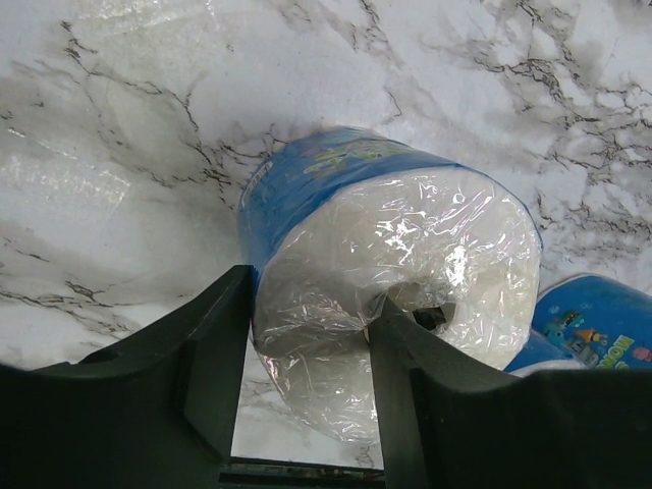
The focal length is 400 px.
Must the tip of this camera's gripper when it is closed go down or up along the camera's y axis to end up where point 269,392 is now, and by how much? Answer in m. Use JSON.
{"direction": "down", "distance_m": 0.076}

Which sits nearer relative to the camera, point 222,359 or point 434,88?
point 222,359

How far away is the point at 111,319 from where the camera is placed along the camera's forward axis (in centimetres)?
21.6

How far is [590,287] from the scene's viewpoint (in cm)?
28.7

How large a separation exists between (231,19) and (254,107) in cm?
3.9

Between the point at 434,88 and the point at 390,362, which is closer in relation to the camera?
the point at 390,362

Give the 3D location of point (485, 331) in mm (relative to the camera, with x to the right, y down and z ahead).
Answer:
(60, 31, 151)

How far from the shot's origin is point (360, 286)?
12.6cm

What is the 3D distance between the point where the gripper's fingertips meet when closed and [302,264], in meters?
0.032

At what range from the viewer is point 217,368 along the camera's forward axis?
7.6 centimetres

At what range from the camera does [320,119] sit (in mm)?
208

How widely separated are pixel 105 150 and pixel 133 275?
0.215 feet

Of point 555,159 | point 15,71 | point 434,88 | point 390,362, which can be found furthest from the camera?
point 555,159

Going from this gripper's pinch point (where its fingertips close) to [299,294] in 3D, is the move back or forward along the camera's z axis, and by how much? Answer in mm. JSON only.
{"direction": "back", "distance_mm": 26}

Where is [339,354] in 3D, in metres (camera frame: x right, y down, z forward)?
(0.004, 0.035, 0.134)

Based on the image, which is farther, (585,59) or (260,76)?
(585,59)

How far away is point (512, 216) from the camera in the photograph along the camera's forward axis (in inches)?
5.33

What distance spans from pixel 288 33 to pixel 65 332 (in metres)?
0.193

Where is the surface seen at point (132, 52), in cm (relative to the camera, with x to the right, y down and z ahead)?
(-8.6, -8.7, 17.4)

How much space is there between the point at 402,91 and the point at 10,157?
0.627 feet

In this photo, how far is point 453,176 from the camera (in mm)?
123

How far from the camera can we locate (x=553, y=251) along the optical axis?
28.9cm

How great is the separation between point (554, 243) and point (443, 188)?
20.8 cm

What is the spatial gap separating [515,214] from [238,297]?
0.315ft

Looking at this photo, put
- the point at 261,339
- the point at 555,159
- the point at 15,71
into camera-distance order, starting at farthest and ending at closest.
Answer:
1. the point at 555,159
2. the point at 15,71
3. the point at 261,339

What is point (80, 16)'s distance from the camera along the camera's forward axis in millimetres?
165

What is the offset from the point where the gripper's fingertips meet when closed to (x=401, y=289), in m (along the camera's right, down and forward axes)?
(0.031, -0.005, -0.016)
